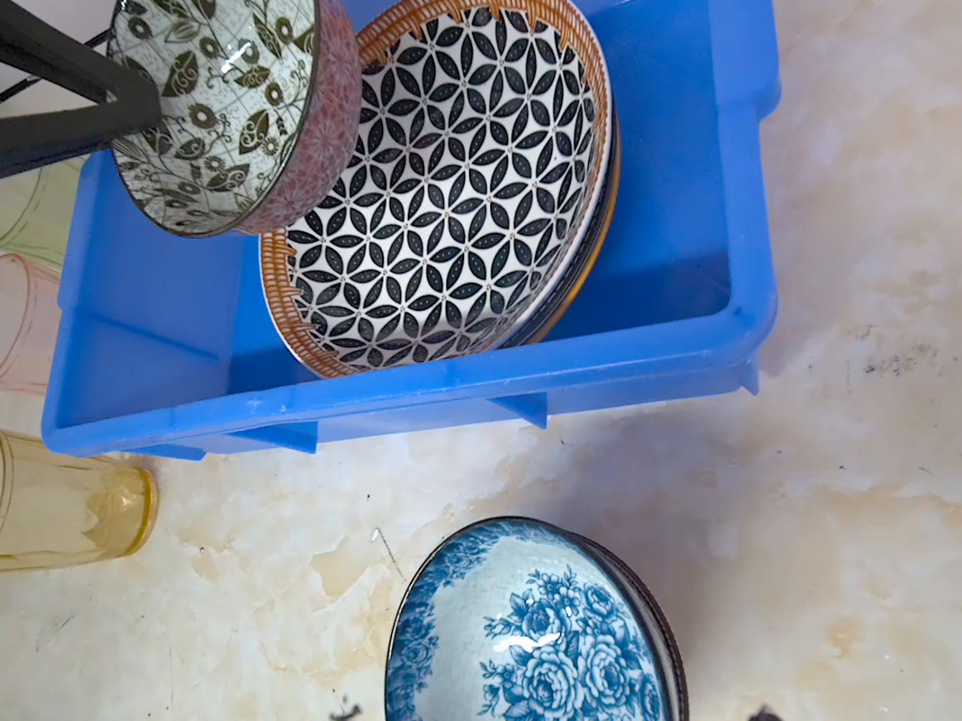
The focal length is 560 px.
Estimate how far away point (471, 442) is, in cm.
30.1
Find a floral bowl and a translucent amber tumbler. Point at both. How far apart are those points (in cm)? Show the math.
Floral bowl: at (535, 687), depth ≈ 23.0 cm
Translucent amber tumbler: at (27, 508), depth ≈ 32.2 cm
Gap in the image plane ≈ 30.3 cm
Depth gap = 32.2 − 23.0 = 9.2 cm
Total distance = √(gap in the image plane² + depth gap²) = √(30.3² + 9.2²) = 31.7 cm
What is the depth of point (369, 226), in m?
0.320
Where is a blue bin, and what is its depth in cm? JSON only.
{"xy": [176, 374], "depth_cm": 35.0}
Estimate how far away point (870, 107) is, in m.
0.251
